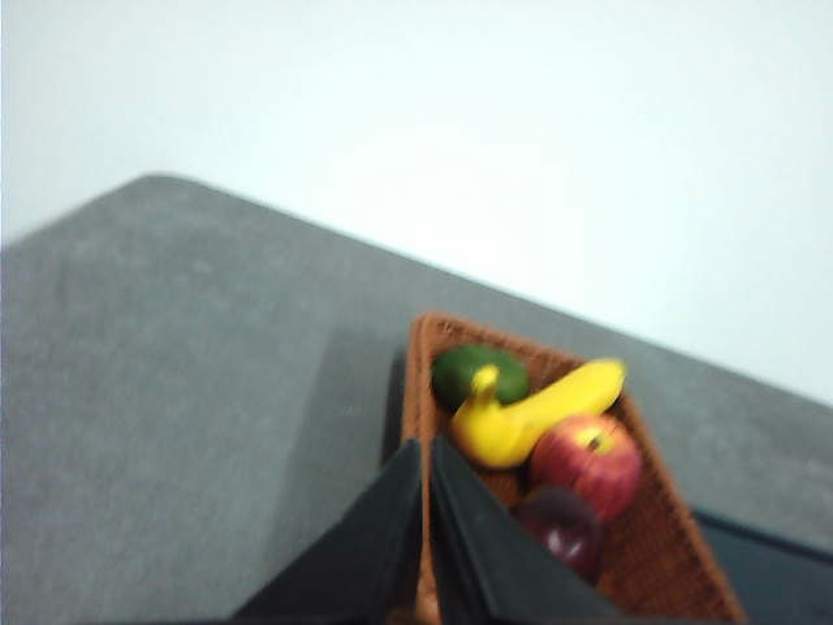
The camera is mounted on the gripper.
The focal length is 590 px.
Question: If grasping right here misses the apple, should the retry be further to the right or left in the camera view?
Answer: right

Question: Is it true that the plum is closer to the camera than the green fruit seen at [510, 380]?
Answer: yes

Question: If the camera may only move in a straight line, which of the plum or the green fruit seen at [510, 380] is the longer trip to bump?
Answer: the green fruit

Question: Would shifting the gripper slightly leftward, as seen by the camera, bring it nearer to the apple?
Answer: no

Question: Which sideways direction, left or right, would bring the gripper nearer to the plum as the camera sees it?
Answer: right

